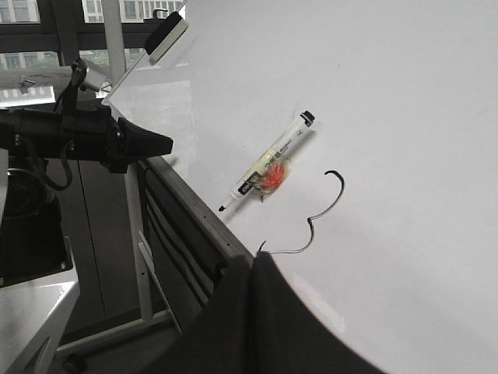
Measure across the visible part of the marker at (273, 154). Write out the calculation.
Physical size: about 13.7 cm
Opposite edges: (222, 210), (311, 114)
Apparent size = sqrt((311 - 222)^2 + (210 - 114)^2) = 131 px
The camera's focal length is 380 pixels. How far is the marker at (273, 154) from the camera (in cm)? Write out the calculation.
Distance = focal length * physical size / apparent size = 380 * 13.7 / 131 = 39.7 cm
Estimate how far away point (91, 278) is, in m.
1.21
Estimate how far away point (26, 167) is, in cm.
42.7
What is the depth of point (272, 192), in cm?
39.2
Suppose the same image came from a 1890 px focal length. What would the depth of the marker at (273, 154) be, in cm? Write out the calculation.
Distance = focal length * physical size / apparent size = 1890 * 13.7 / 131 = 197.7 cm
